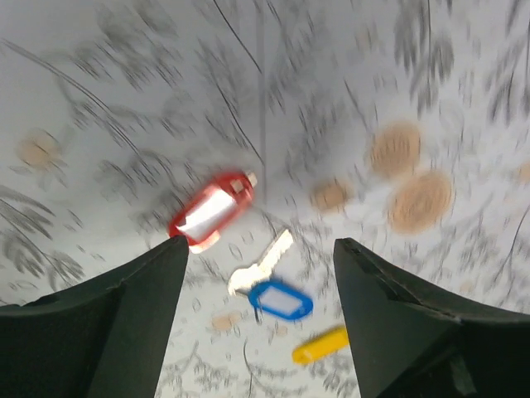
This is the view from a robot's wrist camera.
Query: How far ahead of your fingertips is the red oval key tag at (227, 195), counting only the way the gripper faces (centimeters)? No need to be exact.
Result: 2 centimeters
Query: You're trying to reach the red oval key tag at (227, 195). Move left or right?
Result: Left
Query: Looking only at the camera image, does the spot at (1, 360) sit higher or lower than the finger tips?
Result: Lower
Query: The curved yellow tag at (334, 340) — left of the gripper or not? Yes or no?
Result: No
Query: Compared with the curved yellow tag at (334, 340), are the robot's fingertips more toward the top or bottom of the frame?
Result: Top
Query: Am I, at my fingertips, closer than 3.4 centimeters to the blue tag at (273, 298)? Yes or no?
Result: No
